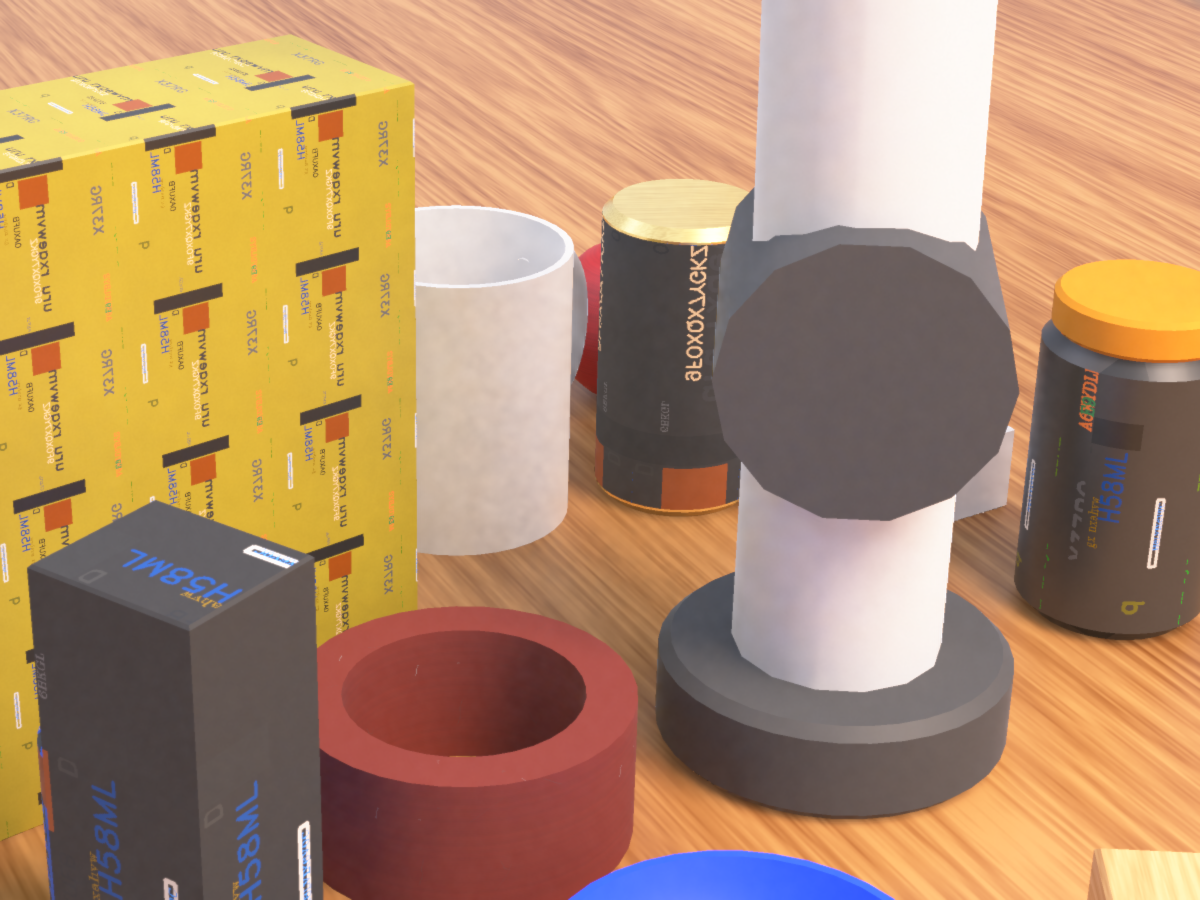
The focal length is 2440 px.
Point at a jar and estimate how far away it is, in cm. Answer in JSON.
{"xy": [1115, 454], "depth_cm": 85.9}
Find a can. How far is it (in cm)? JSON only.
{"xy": [663, 349], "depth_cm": 94.2}
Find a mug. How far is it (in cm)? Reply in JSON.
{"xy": [493, 376], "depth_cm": 91.2}
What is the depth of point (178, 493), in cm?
76.0
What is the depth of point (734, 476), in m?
0.974
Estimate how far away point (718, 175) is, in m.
1.356
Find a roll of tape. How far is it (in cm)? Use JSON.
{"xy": [481, 804], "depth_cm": 71.3}
